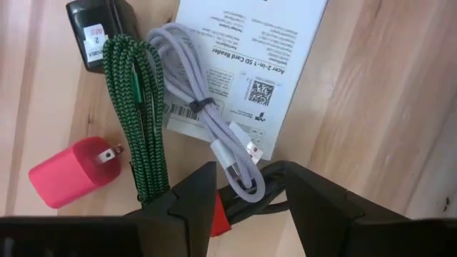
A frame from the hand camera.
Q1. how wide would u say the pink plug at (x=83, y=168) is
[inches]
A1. 1.2 in

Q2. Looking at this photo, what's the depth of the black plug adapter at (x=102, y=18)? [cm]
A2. 13.4 cm, roughly.

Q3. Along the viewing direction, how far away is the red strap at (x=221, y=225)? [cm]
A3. Approximately 13.9 cm.

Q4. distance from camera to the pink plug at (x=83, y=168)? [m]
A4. Around 0.146 m.

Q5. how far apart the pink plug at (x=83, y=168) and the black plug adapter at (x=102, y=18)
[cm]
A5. approx 9.2 cm

